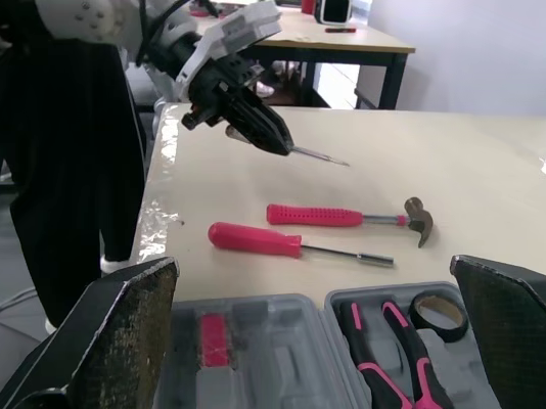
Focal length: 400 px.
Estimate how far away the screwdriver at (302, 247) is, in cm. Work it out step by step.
True span ≈ 17.3 cm
Opposite edges: (209, 233), (394, 262)
Span in the image = √((394 - 209)² + (262 - 233)²) = 187 px
Distance = focal length · true span / span in the image = 400 · 17.3 / 187 = 37.0 cm
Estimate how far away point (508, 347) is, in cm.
7.8
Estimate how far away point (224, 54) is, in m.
0.37
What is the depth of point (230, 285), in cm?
33.5
